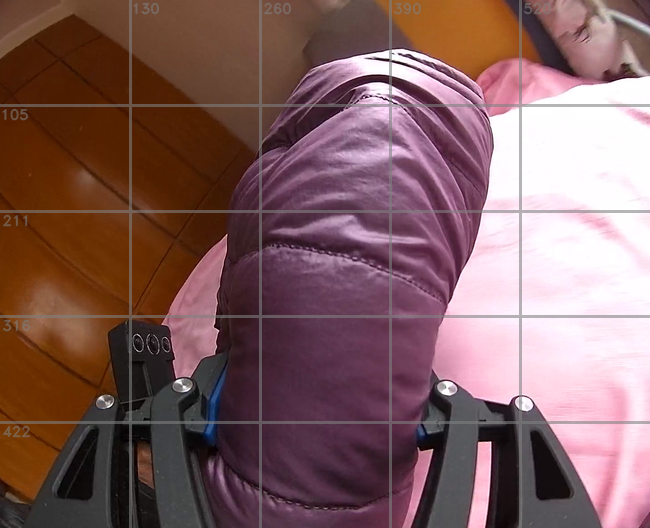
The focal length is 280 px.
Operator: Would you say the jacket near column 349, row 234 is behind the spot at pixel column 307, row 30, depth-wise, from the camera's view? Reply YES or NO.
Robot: NO
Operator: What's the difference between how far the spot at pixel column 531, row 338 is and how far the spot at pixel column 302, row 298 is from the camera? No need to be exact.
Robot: 7 cm
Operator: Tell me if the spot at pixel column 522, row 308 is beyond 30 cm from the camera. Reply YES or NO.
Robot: NO
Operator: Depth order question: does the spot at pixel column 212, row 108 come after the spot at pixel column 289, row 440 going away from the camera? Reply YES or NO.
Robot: YES
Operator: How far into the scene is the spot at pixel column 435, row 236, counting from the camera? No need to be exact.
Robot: 9 cm
